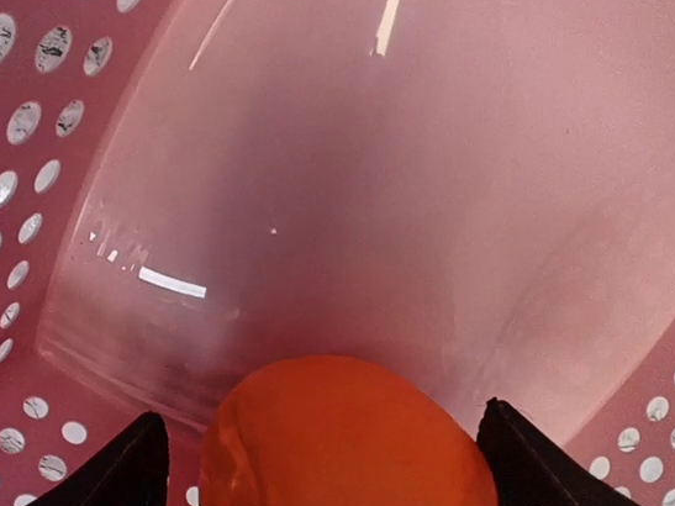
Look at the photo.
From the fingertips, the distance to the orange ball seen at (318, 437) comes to 2 cm.
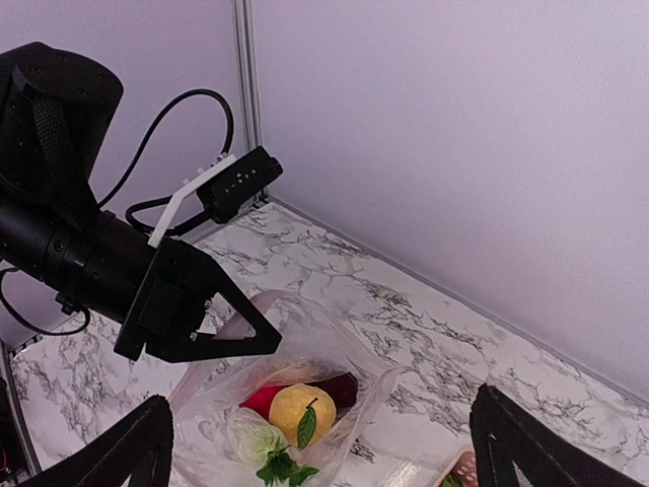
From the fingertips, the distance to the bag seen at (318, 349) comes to 44 cm.
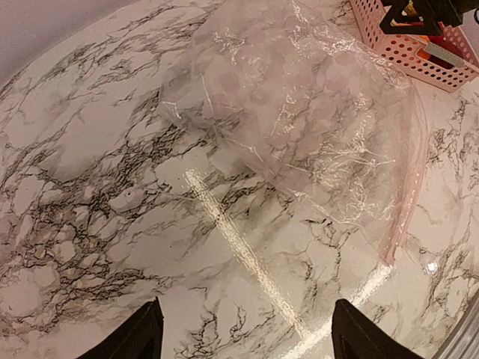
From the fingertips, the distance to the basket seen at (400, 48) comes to 39 cm.
